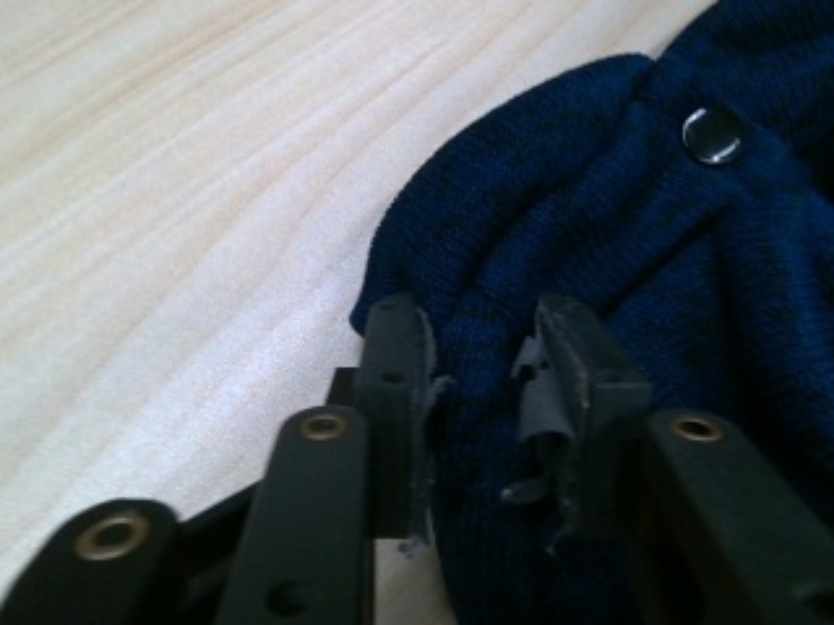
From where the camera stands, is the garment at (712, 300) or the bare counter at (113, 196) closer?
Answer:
garment
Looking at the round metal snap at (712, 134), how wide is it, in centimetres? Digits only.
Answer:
1.0
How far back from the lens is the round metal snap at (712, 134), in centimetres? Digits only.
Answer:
9.7
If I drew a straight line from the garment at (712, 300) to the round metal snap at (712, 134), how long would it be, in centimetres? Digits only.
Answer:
3.1
